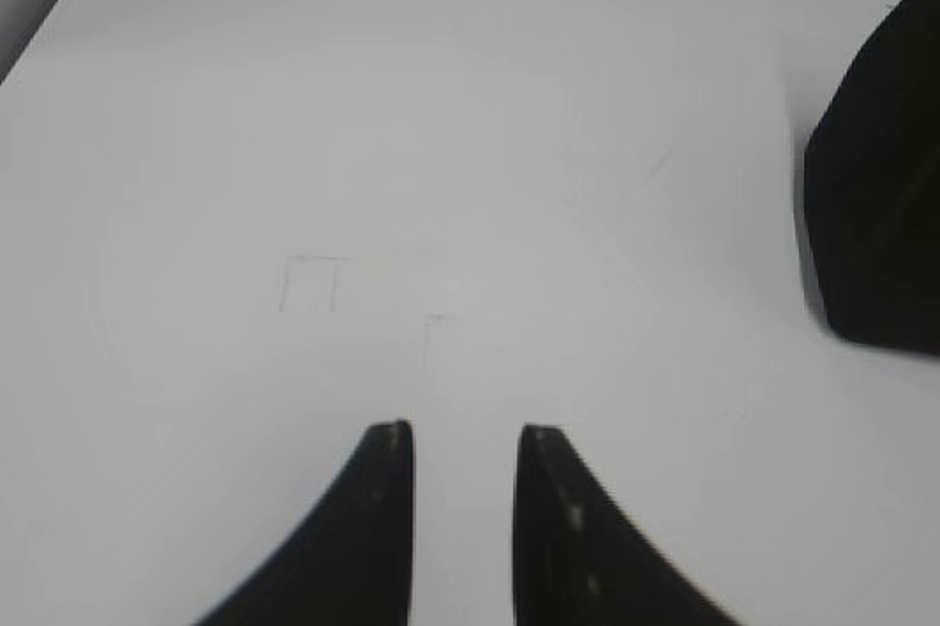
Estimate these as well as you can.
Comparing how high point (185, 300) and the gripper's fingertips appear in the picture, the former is higher.
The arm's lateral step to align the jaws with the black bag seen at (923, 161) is 16.6 cm to the right.
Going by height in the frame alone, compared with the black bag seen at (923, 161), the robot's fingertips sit lower.
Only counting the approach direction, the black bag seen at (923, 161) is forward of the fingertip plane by 20.6 cm.
